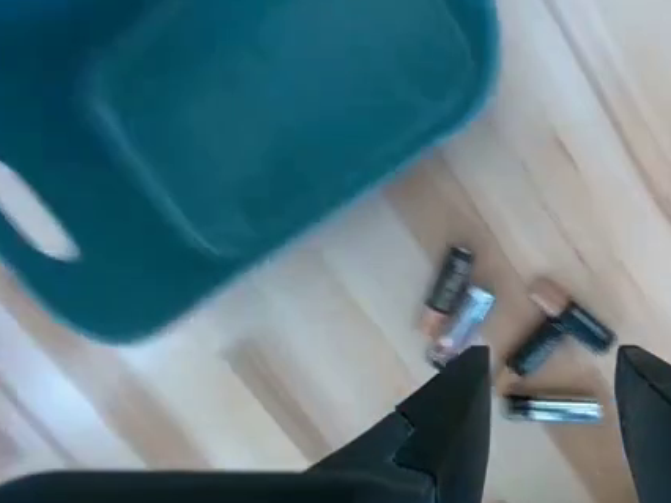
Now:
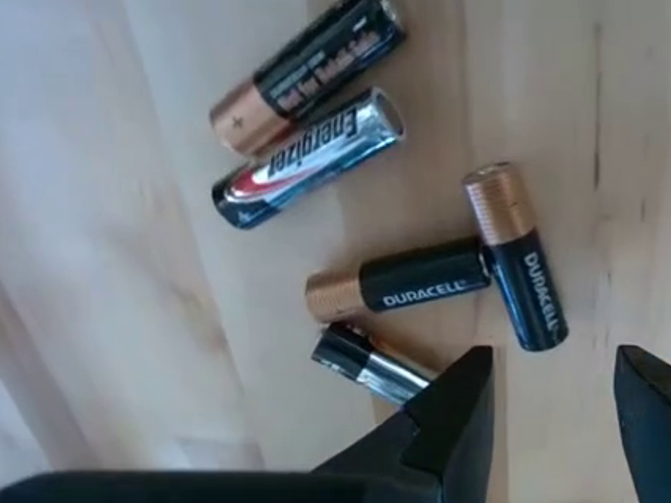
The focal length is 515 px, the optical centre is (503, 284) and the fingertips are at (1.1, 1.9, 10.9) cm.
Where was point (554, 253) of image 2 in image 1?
[586, 305]
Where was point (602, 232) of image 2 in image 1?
[602, 284]
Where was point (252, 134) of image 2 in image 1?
[433, 326]
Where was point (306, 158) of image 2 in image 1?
[459, 324]
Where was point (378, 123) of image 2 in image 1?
[484, 294]
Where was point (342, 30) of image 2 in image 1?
[449, 267]
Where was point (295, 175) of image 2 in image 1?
[458, 334]
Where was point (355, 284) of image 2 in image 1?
[507, 369]
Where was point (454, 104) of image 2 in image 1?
[507, 270]
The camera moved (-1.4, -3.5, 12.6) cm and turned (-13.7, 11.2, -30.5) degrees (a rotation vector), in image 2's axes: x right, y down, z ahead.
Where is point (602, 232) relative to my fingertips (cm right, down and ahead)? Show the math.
Same point in image 1: (602, 284)
Lens distortion: small
With the camera's turn undone = (602, 284) rotated by (13.7, -11.2, 30.5) degrees = (524, 190)
Parallax in x = 524 − 602 = -78 px
Pixels from centre = 524 − 503 = 21 px
Depth = (focal length × move right − pixels from centre × move ahead) / parallax = (515 × (-1.4) − 21 × 12.6) / (-78) = (-721 − 264.6) / (-78) = -985.6 / (-78) = 12.6 cm
Right of the camera = (x − centre x) × depth / focal length = (602 − 503) × 12.6 / 515 = 2.4 cm
Down from the camera = (y − centre y) × depth / focal length = (232 − 284) × 12.6 / 515 = -1.3 cm
Offset = (right, down, depth) − fingertips = (2.4, -1.3, 12.6) − (1.1, 1.9, 10.9) = (1.3, -3.2, 1.7) cm
Between the fingers? no
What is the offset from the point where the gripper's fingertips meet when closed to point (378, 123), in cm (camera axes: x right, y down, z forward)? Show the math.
Same point in image 1: (484, 294)
Lens distortion: small
With the camera's turn undone = (484, 294) rotated by (13.7, -11.2, 30.5) degrees = (414, 134)
Parallax in x = 414 − 378 = 36 px
Pixels from centre = 414 − 503 = -89 px
Depth = (focal length × move right − pixels from centre × move ahead) / parallax = (515 × (-1.4) − (-89) × 12.6) / 36 = (-721 − (-1121.4)) / 36 = 400.4 / 36 = 11.1 cm
Right of the camera = (x − centre x) × depth / focal length = (378 − 503) × 11.1 / 515 = -2.7 cm
Down from the camera = (y − centre y) × depth / focal length = (123 − 284) × 11.1 / 515 = -3.5 cm
Offset = (right, down, depth) − fingertips = (-2.7, -3.5, 11.1) − (1.1, 1.9, 10.9) = (-3.8, -5.4, 0.2) cm
Between the fingers? no
